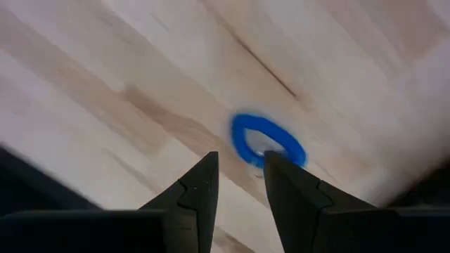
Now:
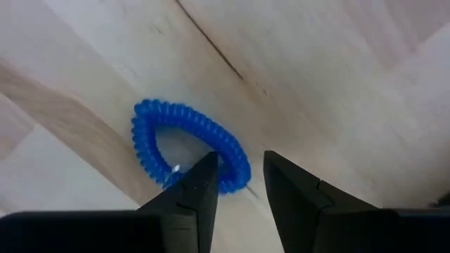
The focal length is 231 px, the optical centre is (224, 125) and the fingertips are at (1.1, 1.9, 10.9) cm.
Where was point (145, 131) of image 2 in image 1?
[240, 135]
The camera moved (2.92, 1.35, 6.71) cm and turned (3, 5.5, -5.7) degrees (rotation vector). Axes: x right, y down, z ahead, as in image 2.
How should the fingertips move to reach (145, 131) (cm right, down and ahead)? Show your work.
In image 1: (240, 135)
Lens distortion: small
Corrected for the turn = (240, 135) rotated by (-3, -5.5, 5.7) degrees = (216, 148)
Shift in x = 216 − 145 = 71 px
Pixels from centre = 216 − 224 = -8 px
Depth = (focal length × move right − pixels from centre × move ahead) ÷ shift = (231 × 2.92 − (-8) × 6.71) ÷ 71 = (674.52 − (-53.68)) ÷ 71 = 728.2 ÷ 71 = 10.3 cm
Right of the camera = (x − centre x) × depth ÷ focal length = (145 − 224) × 10.3 ÷ 231 = -3.5 cm
Down from the camera = (y − centre y) × depth ÷ focal length = (131 − 125) × 10.3 ÷ 231 = 0.3 cm
Offset = (right, down, depth) − fingertips = (-3.5, 0.3, 10.3) − (1.1, 1.9, 10.9) = (-4.6, -1.6, -0.6) cm
Between the fingers? maybe
